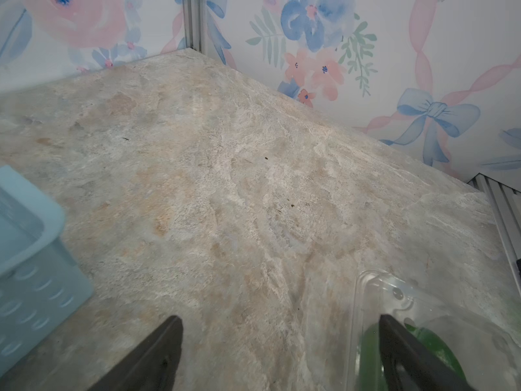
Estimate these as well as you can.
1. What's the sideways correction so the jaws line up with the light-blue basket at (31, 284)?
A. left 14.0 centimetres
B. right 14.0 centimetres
A. left 14.0 centimetres
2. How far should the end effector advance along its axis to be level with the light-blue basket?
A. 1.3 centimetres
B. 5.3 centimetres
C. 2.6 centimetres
C. 2.6 centimetres
